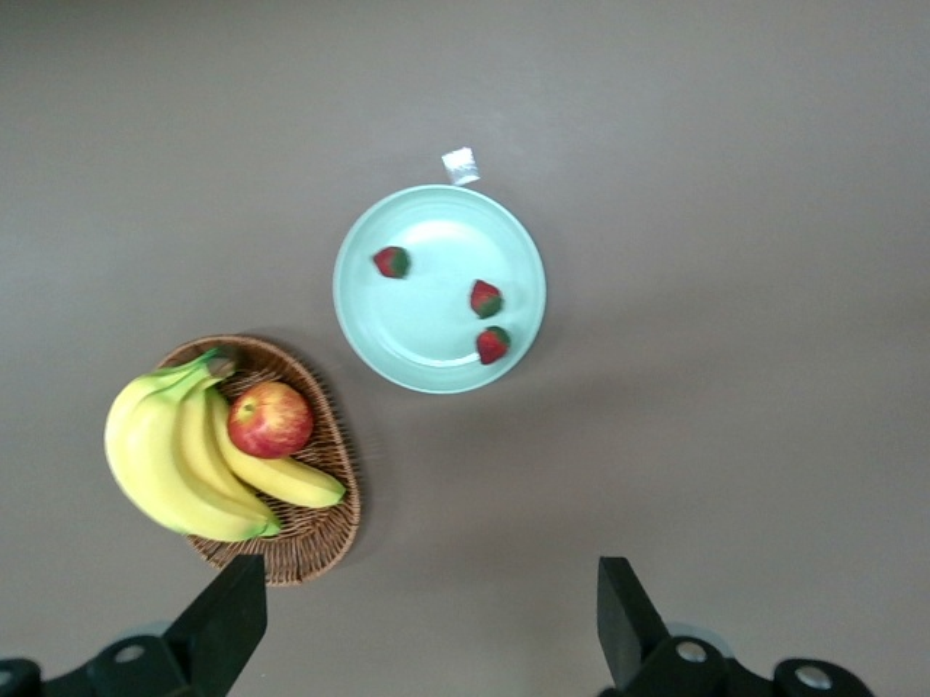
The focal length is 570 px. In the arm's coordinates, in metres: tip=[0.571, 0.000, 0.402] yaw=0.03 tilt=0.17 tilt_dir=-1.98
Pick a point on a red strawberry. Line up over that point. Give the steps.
Red strawberry: pixel (491, 340)
Spot straight below the gripper: (488, 319)
Gap right in the picture ≈ 0.004 m
Gap up in the picture ≈ -0.016 m
Picture right, in the arm's axes = (cos(yaw), sin(yaw)) = (cos(0.03), sin(0.03)) = (1.000, 0.030)
Picture up, in the arm's axes = (-sin(yaw), cos(yaw)) = (-0.030, 1.000)
Move = gap right × picture right + gap up × picture up = 0.004 × (1.000, 0.030) + (-0.016) × (-0.030, 1.000) = (0.004, -0.016) m
New position = tip + move = (0.571, 0.000) + (0.004, -0.016) = (0.575, -0.016) m
Length of the move = √(0.004² + (-0.016)²) = 0.016 m
Already lined up (within 0.02 m)? 0.016 < 0.02, so yes
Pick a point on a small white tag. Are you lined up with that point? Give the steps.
Small white tag: pixel (459, 160)
Spot straight below the gripper: (488, 319)
Gap right in the picture ≈ -0.026 m
Gap up in the picture ≈ 0.148 m
Picture right, in the arm's axes = (cos(yaw), sin(yaw)) = (cos(0.03), sin(0.03)) = (1.000, 0.030)
Picture up, in the arm's axes = (-sin(yaw), cos(yaw)) = (-0.030, 1.000)
Move = gap right × picture right + gap up × picture up = -0.026 × (1.000, 0.030) + 0.148 × (-0.030, 1.000) = (-0.030, 0.147) m
New position = tip + move = (0.571, 0.000) + (-0.030, 0.147) = (0.541, 0.147) m
Length of the move = √((-0.030)² + 0.147²) = 0.150 m
Lined up (within 0.02 m)? 0.150 ≥ 0.02, so no
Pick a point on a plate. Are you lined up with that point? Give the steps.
Plate: pixel (411, 327)
Spot straight below the gripper: (488, 319)
Gap right in the picture ≈ -0.076 m
Gap up in the picture ≈ -0.009 m
Picture right, in the arm's axes = (cos(yaw), sin(yaw)) = (cos(0.03), sin(0.03)) = (1.000, 0.030)
Picture up, in the arm's axes = (-sin(yaw), cos(yaw)) = (-0.030, 1.000)
Move = gap right × picture right + gap up × picture up = -0.076 × (1.000, 0.030) + (-0.009) × (-0.030, 1.000) = (-0.076, -0.011) m
New position = tip + move = (0.571, 0.000) + (-0.076, -0.011) = (0.495, -0.011) m
Length of the move = √((-0.076)² + (-0.011)²) = 0.077 m
Lined up (within 0.02 m)? 0.077 ≥ 0.02, so no
